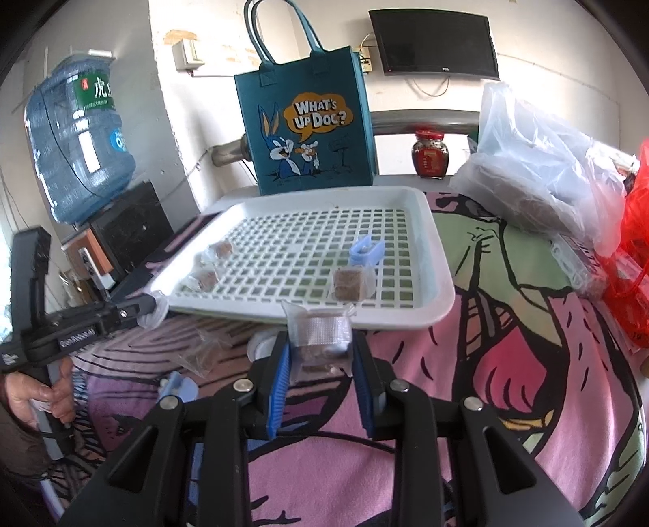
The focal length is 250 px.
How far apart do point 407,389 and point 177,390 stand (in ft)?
0.557

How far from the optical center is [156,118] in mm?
417

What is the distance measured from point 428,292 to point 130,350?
1.030 feet

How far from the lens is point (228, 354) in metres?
0.197

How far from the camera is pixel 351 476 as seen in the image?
0.106 m

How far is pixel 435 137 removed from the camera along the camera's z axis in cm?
41.2

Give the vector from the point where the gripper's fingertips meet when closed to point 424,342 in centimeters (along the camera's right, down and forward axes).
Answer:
(7.6, 1.6, 4.2)

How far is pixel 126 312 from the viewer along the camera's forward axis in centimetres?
18.5

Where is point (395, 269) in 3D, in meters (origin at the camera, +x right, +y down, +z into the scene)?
(0.070, -0.004, 0.230)

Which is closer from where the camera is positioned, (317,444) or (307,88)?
(317,444)

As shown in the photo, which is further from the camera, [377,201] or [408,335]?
[377,201]

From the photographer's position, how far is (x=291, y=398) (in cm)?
15.8

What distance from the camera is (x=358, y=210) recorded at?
0.349 metres

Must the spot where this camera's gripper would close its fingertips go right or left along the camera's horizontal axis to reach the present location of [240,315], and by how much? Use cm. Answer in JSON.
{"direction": "left", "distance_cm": 6.4}

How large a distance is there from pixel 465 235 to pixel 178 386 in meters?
0.342

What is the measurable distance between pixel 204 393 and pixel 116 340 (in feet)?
0.595

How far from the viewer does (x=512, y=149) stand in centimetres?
25.5

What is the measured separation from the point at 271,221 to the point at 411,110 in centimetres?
40.4

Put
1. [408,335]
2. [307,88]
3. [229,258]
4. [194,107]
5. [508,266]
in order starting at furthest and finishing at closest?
[194,107], [307,88], [229,258], [508,266], [408,335]

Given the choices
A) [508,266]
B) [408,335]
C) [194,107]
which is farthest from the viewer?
[194,107]

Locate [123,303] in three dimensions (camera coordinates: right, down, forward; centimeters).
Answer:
(-18.9, 2.9, 18.1)

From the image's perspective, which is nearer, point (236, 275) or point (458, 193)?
point (236, 275)

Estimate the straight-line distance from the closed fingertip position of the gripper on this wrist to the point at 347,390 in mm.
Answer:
53

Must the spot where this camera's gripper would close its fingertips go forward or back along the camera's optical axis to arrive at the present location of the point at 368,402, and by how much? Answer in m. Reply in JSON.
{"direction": "back", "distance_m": 0.056}

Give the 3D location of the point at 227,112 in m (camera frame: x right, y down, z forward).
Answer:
(-0.290, -0.497, 0.613)

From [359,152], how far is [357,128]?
48mm

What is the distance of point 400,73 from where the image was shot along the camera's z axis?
1034 mm
